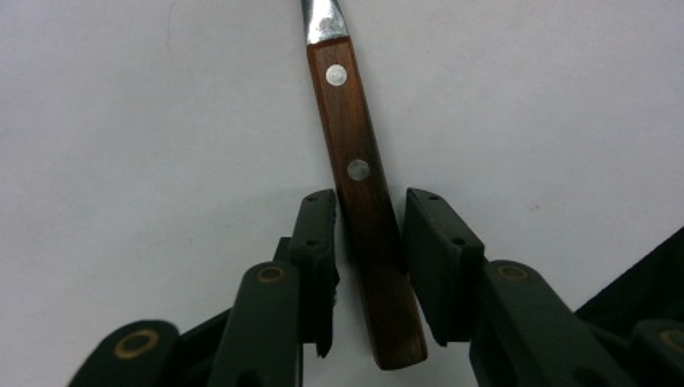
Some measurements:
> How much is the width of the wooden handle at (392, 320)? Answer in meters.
~0.014 m.
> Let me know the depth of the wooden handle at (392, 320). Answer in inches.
~4.0 in.
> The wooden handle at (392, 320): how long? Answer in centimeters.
~9.7 cm.
